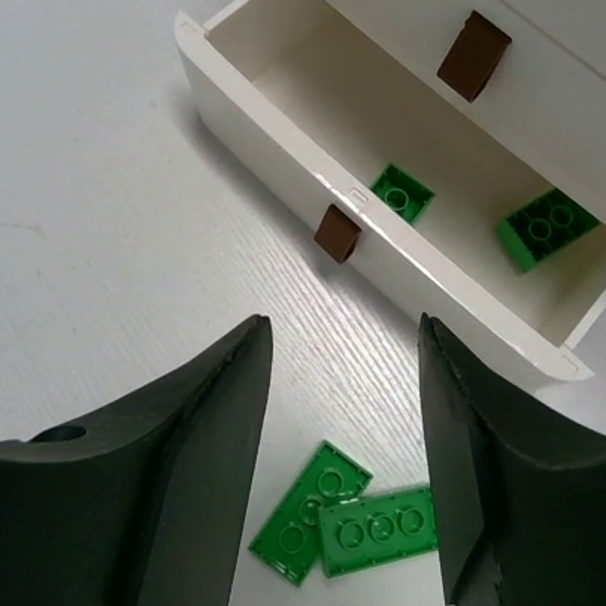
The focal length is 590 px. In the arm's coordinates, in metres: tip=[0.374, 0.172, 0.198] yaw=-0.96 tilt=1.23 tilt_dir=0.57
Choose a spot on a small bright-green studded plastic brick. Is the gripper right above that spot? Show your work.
Small bright-green studded plastic brick: at (287, 541)
Spot straight below the gripper: (318, 404)
Gap right in the image ≈ -0.013 m
Gap up in the image ≈ -0.068 m
Image right, in the arm's axes = (cos(yaw), sin(yaw)) = (cos(-0.96), sin(-0.96)) = (0.574, -0.819)
Image up, in the arm's axes = (-sin(yaw), cos(yaw)) = (0.819, 0.574)
Move = gap right × image right + gap up × image up = -0.013 × (0.574, -0.819) + (-0.068) × (0.819, 0.574) = (-0.063, -0.028) m
Goal = tip + move = (0.374, 0.172) + (-0.063, -0.028) = (0.311, 0.144) m
Distance to move = √((-0.063)² + (-0.028)²) = 0.069 m
Lined up (within 0.02 m)? 0.069 ≥ 0.02, so no
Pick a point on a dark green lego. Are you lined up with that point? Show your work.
Dark green lego: at (542, 227)
Spot straight below the gripper: (318, 404)
Gap right in the image ≈ 0.121 m
Gap up in the image ≈ 0.097 m
Image right, in the arm's axes = (cos(yaw), sin(yaw)) = (cos(-0.96), sin(-0.96)) = (0.574, -0.819)
Image up, in the arm's axes = (-sin(yaw), cos(yaw)) = (0.819, 0.574)
Move = gap right × image right + gap up × image up = 0.121 × (0.574, -0.819) + 0.097 × (0.819, 0.574) = (0.149, -0.043) m
Goal = tip + move = (0.374, 0.172) + (0.149, -0.043) = (0.523, 0.129) m
Distance to move = √(0.149² + (-0.043)²) = 0.155 m
Lined up (within 0.02 m)? 0.155 ≥ 0.02, so no
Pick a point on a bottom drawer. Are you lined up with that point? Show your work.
Bottom drawer: at (306, 100)
Spot straight below the gripper: (318, 404)
Gap right in the image ≈ -0.014 m
Gap up in the image ≈ 0.187 m
Image right, in the arm's axes = (cos(yaw), sin(yaw)) = (cos(-0.96), sin(-0.96)) = (0.574, -0.819)
Image up, in the arm's axes = (-sin(yaw), cos(yaw)) = (0.819, 0.574)
Move = gap right × image right + gap up × image up = -0.014 × (0.574, -0.819) + 0.187 × (0.819, 0.574) = (0.145, 0.119) m
Goal = tip + move = (0.374, 0.172) + (0.145, 0.119) = (0.519, 0.291) m
Distance to move = √(0.145² + 0.119²) = 0.188 m
Lined up (within 0.02 m)? 0.188 ≥ 0.02, so no
